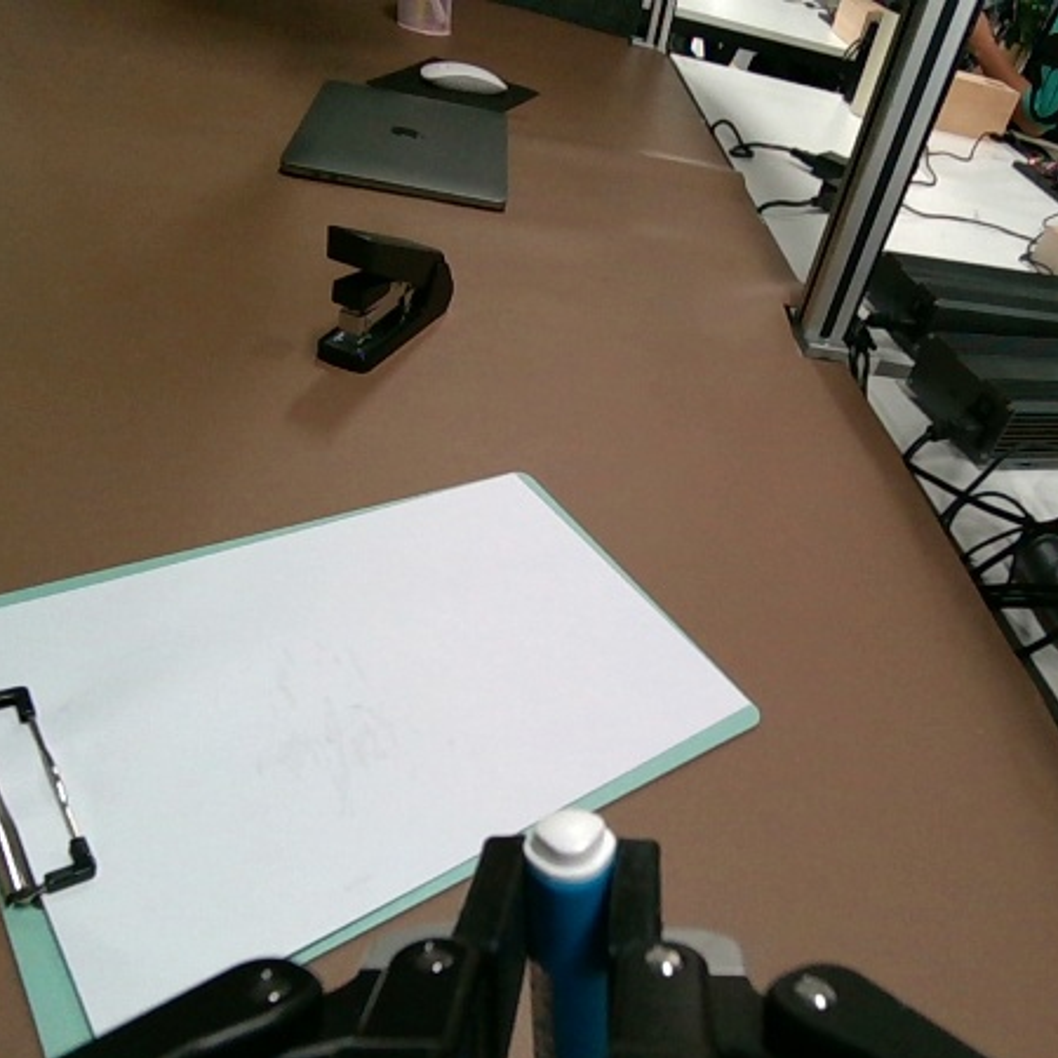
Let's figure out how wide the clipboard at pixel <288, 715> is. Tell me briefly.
Around 0.296 m, I'd say.
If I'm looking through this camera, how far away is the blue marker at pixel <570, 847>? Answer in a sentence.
The blue marker at pixel <570, 847> sits about 0.143 m away.
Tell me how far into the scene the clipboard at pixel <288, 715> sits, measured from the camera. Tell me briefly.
0.386 m.
